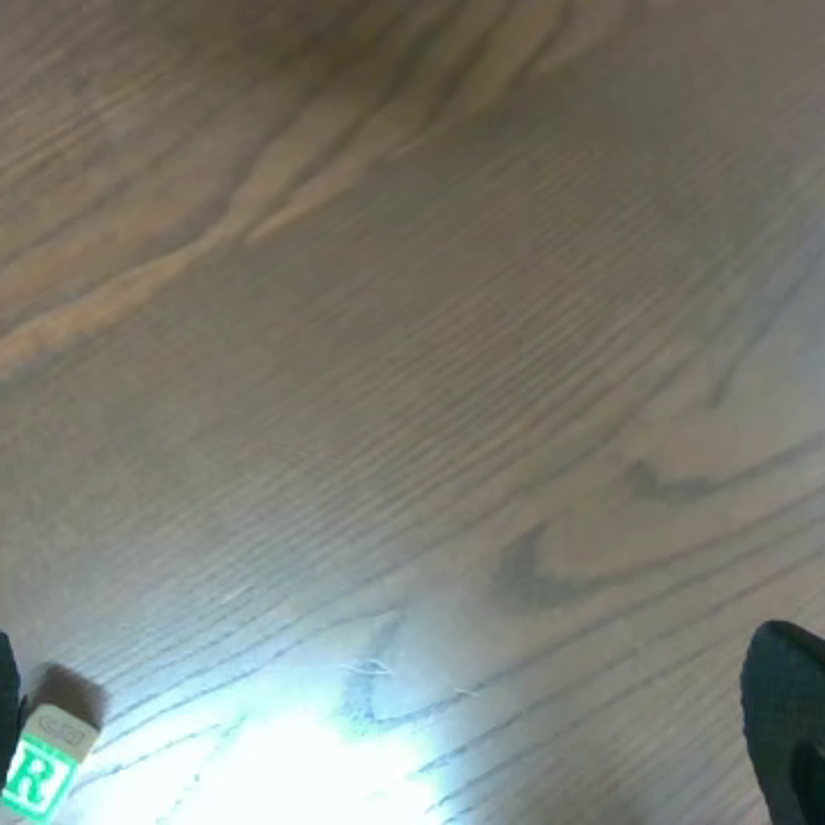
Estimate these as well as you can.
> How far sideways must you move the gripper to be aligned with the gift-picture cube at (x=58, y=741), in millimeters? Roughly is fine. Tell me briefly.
130 mm to the left.
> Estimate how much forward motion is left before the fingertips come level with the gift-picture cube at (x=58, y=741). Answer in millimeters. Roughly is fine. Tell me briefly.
150 mm more.
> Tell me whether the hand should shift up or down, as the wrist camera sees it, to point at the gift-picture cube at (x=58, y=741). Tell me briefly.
In the picture, down.
